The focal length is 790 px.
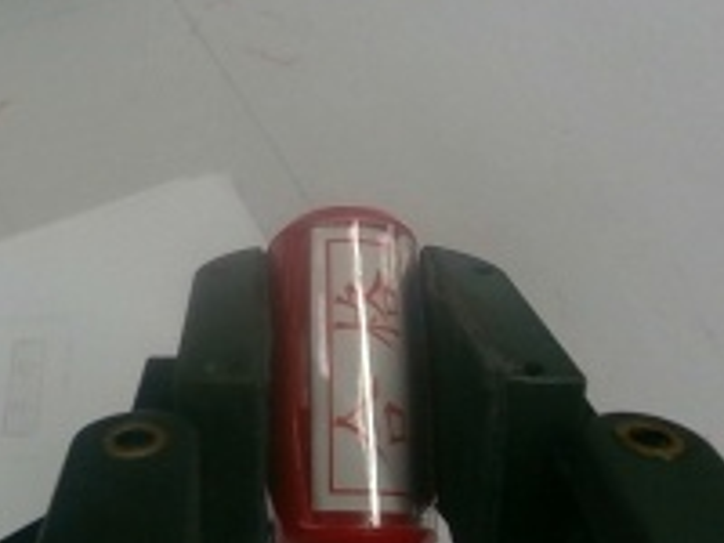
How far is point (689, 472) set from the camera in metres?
0.070

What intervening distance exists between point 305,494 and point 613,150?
232 millimetres

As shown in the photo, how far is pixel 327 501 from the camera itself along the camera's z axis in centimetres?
8.6

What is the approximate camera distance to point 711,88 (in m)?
0.311

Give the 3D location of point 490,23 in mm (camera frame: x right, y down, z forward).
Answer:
(50, -98, 318)

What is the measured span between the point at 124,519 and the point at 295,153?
0.722ft

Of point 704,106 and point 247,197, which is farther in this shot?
point 704,106

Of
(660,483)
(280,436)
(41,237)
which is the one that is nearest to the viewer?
(660,483)

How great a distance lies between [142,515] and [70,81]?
0.823ft

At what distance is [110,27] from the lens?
0.294 meters

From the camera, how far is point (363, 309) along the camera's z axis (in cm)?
9.6

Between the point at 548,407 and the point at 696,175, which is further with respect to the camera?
the point at 696,175

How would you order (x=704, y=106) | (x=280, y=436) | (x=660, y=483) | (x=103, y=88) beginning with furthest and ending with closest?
(x=704, y=106) → (x=103, y=88) → (x=280, y=436) → (x=660, y=483)

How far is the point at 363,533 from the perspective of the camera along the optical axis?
0.282 ft

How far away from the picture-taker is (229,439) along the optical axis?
0.248ft

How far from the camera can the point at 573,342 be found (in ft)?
0.799

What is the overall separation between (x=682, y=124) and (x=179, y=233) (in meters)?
0.186

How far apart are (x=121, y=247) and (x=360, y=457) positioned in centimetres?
17.1

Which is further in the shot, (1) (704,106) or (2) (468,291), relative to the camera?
(1) (704,106)

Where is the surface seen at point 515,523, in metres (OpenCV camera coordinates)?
(0.015, 0.025, 0.079)

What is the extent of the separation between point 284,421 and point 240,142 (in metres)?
0.193

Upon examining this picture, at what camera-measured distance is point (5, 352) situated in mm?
215

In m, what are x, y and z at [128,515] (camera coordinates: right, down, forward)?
(-0.018, 0.019, 0.059)
